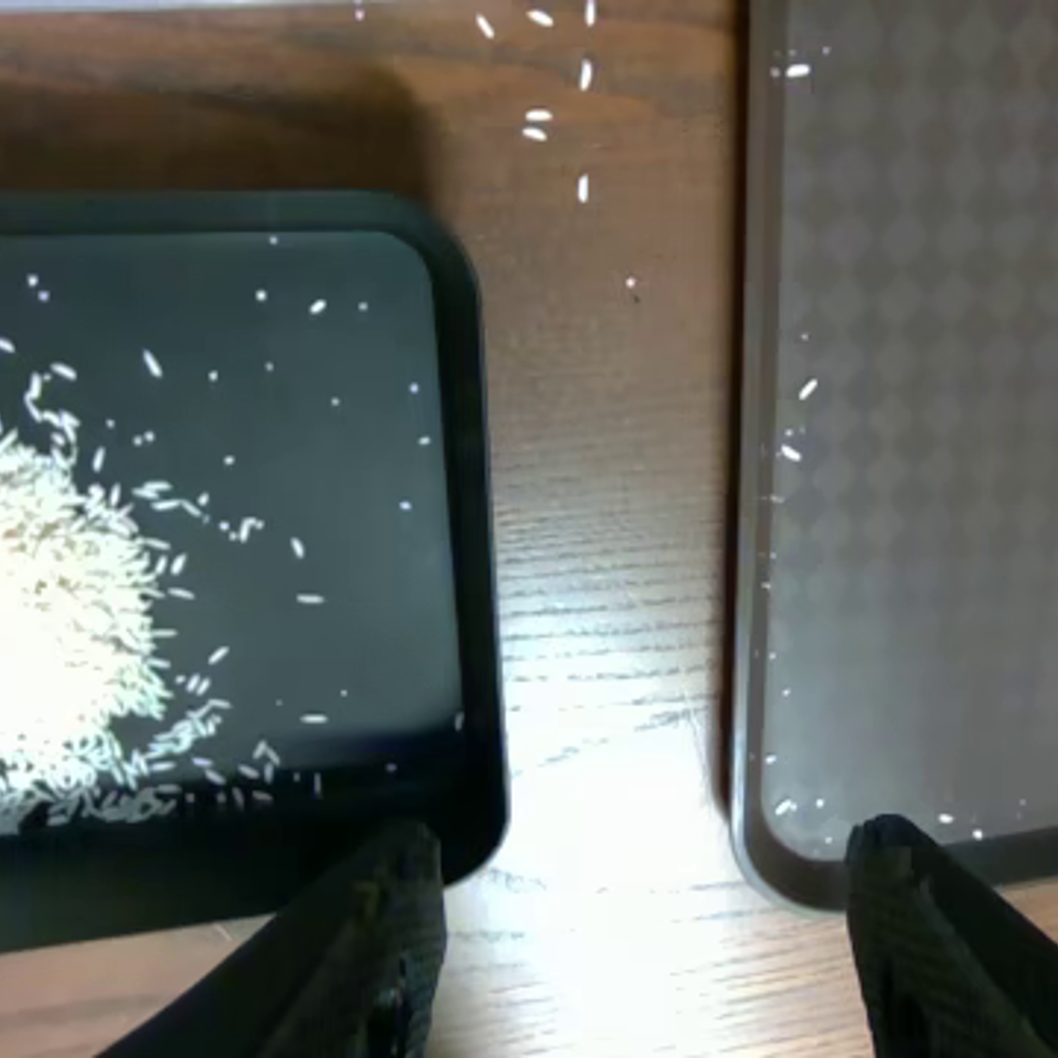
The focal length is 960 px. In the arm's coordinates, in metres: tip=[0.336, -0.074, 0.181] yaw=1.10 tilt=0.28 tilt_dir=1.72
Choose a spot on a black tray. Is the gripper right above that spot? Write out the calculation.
Black tray: pixel (83, 880)
Where the gripper would land: (492, 488)
Offset right in the image: about -0.117 m
Offset up in the image: about -0.114 m
Image right, in the arm's axes = (cos(yaw), sin(yaw)) = (cos(1.10), sin(1.10)) = (0.454, 0.891)
Image up, in the arm's axes = (-sin(yaw), cos(yaw)) = (-0.891, 0.454)
Move = offset right * image right + offset up * image up = -0.117 * (0.454, 0.891) + (-0.114) * (-0.891, 0.454) = (0.048, -0.156) m
New position = tip + move = (0.336, -0.074) + (0.048, -0.156) = (0.384, -0.230) m
Length of the move = sqrt(0.048^2 + (-0.156)^2) = 0.163 m
Lined up (within 0.02 m)? 0.163 >= 0.02, so no
